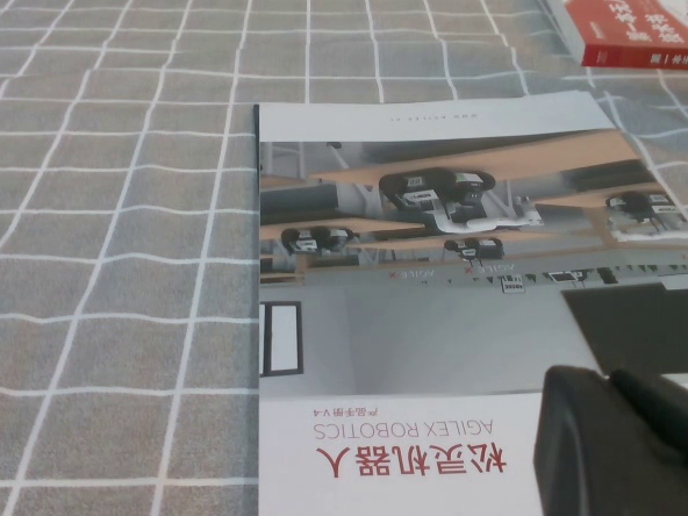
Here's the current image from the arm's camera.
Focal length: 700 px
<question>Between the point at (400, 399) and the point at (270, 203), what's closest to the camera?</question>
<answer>point at (400, 399)</answer>
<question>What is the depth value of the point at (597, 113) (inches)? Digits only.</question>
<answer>16.8</answer>
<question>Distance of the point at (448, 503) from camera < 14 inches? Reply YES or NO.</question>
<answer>YES.</answer>
